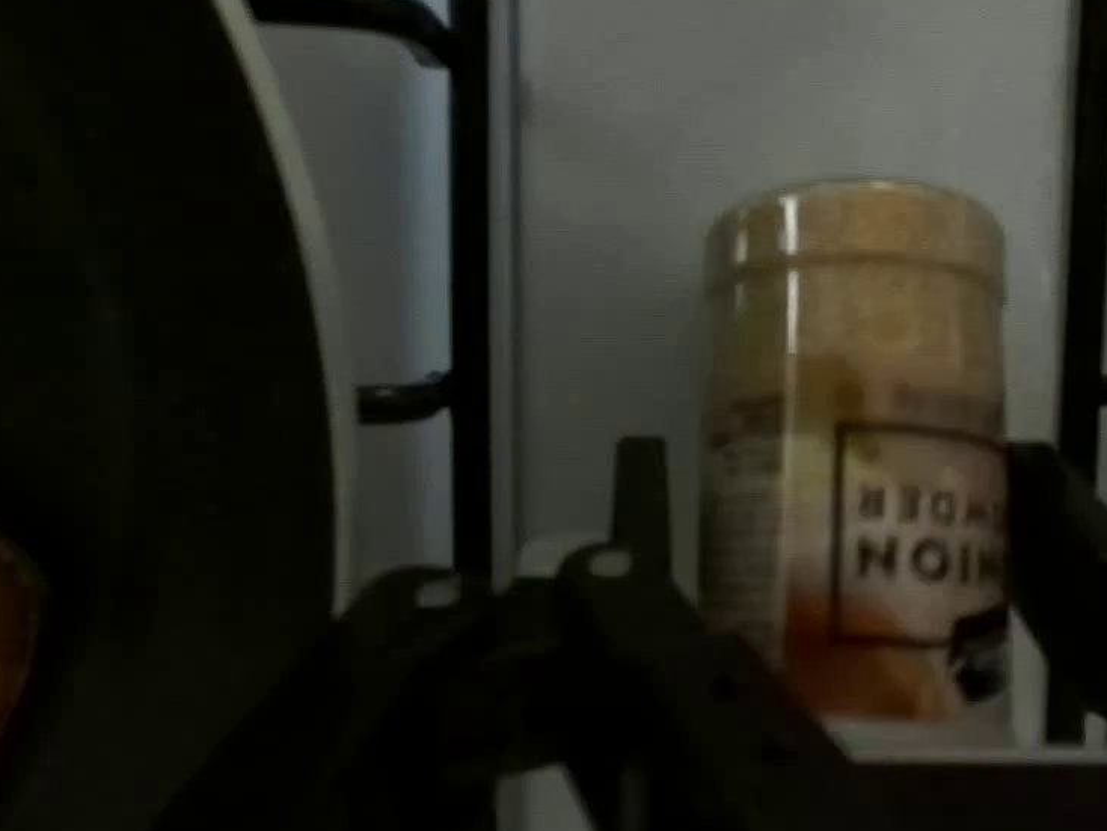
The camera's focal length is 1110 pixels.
Question: need width of the tan container at (x=854, y=266)
A: 3.9 cm
B: 7.9 cm
Answer: A: 3.9 cm

Question: What does the tan container at (x=854, y=266) measure lengthwise?
A: 13.9 cm
B: 28.0 cm
C: 6.9 cm
Answer: C: 6.9 cm

Question: Estimate depth: the tan container at (x=854, y=266).
A: 14.5 cm
B: 6.9 cm
Answer: A: 14.5 cm

